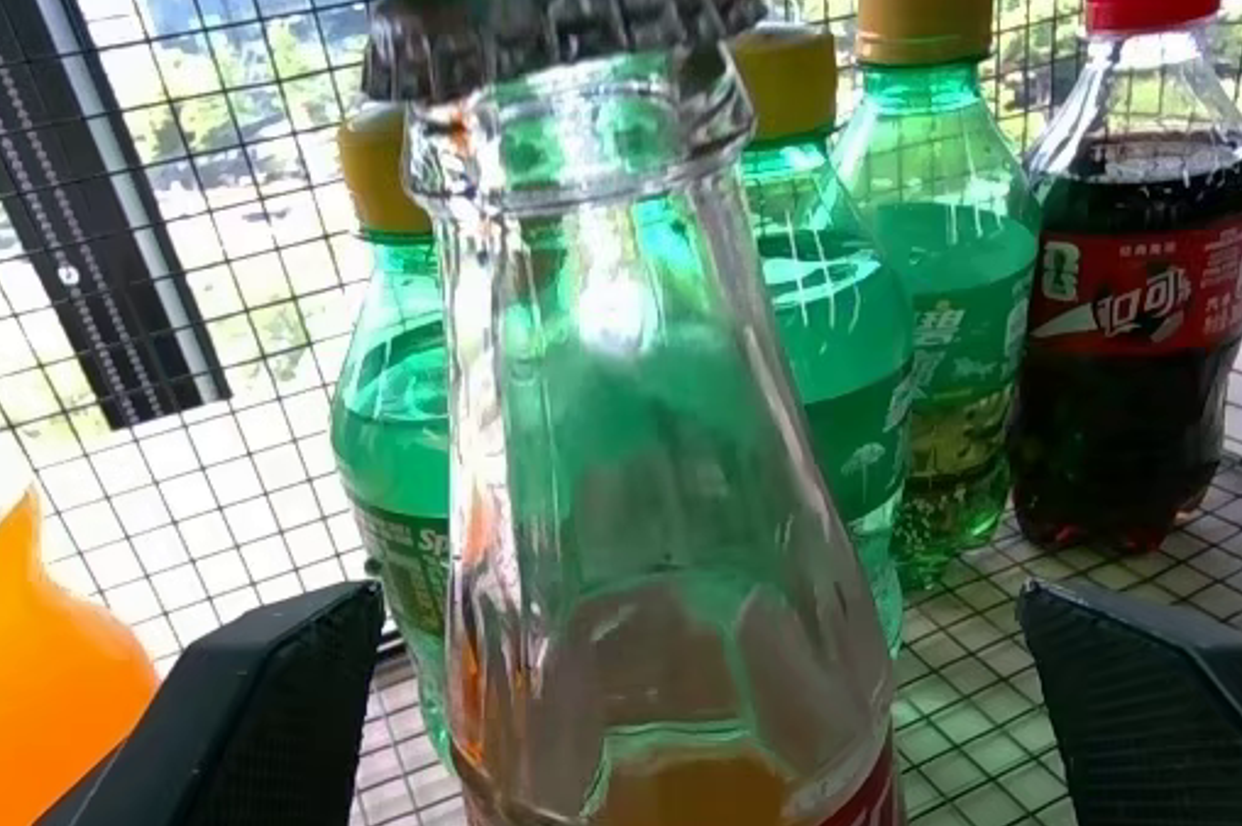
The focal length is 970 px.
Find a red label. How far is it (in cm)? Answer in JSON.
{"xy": [1160, 292], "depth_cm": 24.3}
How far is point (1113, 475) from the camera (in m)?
0.27
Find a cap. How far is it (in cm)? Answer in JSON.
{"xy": [925, 15], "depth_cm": 21.1}
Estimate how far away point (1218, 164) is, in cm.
23.1
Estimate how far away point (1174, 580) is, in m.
0.28
